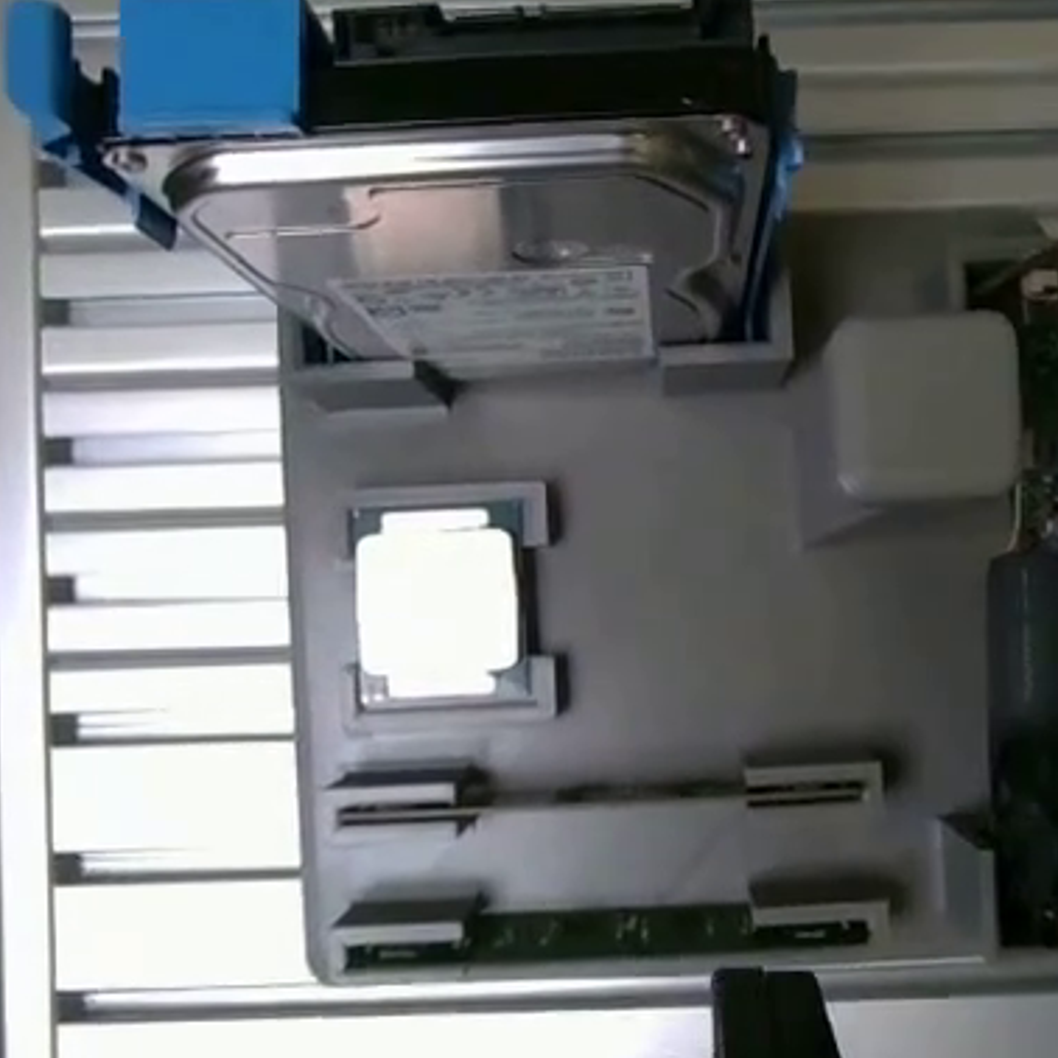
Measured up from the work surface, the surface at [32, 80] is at 17 centimeters.
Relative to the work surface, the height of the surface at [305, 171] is 15 centimeters.
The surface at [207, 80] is 16 centimeters above the work surface.
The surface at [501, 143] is 15 centimeters above the work surface.
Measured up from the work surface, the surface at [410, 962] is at 3 centimeters.
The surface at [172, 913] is 0 centimeters above the work surface.
